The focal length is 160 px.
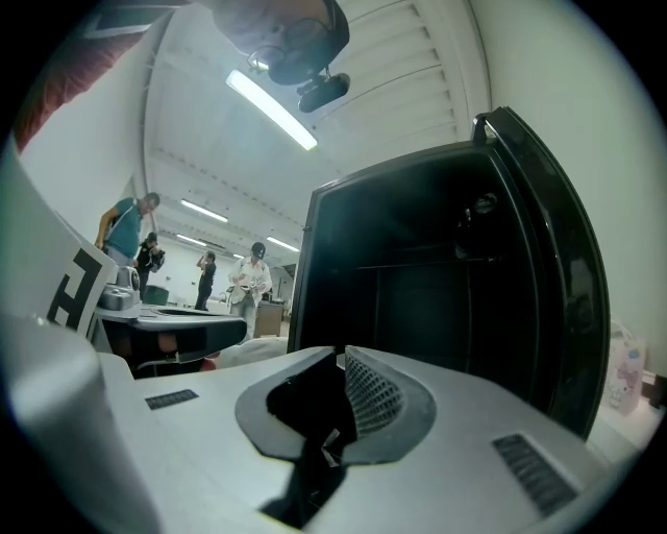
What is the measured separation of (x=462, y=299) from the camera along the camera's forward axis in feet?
1.247

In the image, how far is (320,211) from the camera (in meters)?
0.334

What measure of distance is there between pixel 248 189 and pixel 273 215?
1.017 m

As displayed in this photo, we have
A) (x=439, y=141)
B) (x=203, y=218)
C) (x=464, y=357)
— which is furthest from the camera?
(x=203, y=218)

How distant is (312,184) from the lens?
9.437 ft

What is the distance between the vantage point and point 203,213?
11.351 ft

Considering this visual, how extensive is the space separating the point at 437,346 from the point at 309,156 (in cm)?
291.6

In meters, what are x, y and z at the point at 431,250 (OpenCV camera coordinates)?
(0.303, -0.053, 0.453)

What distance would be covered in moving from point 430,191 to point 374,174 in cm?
12.1

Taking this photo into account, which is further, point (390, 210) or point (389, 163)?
point (390, 210)

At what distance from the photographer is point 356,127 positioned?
70.82 inches

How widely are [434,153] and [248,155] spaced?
3057 millimetres

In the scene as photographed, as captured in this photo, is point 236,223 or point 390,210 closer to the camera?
point 390,210

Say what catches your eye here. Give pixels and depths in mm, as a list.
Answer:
- fridge (417, 282): 468 mm

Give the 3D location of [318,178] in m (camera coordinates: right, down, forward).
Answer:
(-0.347, -1.695, 2.758)

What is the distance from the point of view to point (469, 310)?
36.1 centimetres

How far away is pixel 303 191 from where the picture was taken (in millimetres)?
3066

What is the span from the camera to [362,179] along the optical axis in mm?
287
